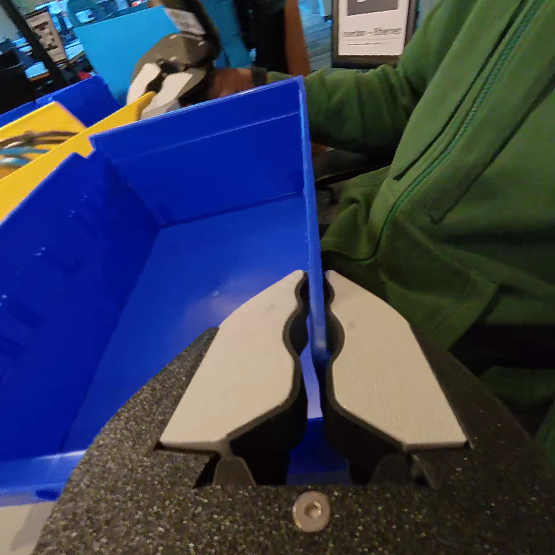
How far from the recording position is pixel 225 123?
1.010 feet

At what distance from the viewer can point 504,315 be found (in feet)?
0.84

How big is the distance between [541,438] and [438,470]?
25.1 centimetres

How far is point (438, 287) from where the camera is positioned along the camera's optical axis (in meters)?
0.29

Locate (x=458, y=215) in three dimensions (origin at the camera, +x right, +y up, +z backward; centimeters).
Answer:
(16.7, 5.6, -27.2)

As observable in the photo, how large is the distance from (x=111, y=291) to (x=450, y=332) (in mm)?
304

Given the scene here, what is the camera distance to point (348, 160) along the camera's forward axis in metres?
0.54

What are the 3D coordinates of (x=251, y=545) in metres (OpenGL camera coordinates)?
(-0.004, -0.040, -0.044)

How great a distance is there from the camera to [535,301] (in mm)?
246

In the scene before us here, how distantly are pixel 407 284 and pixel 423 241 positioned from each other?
0.153ft

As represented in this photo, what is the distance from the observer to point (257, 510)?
0.156 feet

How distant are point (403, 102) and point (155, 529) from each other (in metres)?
0.52

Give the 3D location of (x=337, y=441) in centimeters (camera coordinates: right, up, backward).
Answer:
(1.4, -3.9, -7.0)

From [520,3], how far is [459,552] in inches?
14.04

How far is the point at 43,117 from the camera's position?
50.1 cm

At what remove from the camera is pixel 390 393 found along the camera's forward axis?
69 millimetres

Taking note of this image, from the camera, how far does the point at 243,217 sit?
346 mm
